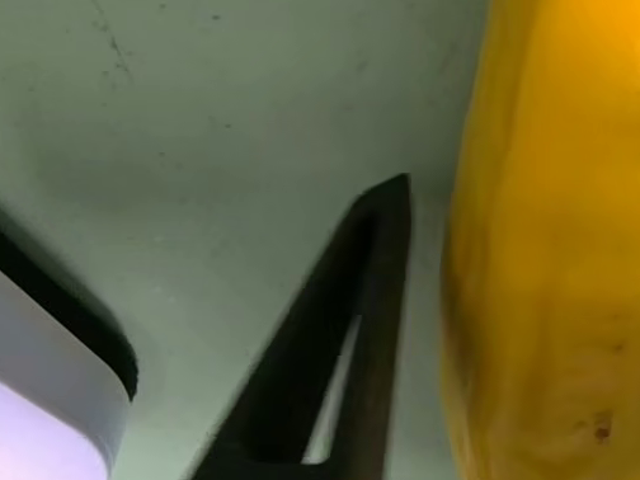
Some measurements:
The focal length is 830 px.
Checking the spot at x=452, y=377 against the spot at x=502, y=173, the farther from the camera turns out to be the spot at x=452, y=377.
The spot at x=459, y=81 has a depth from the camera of 12cm.
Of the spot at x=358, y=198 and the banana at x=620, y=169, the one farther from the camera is the spot at x=358, y=198.
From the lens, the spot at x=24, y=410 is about 12cm away.
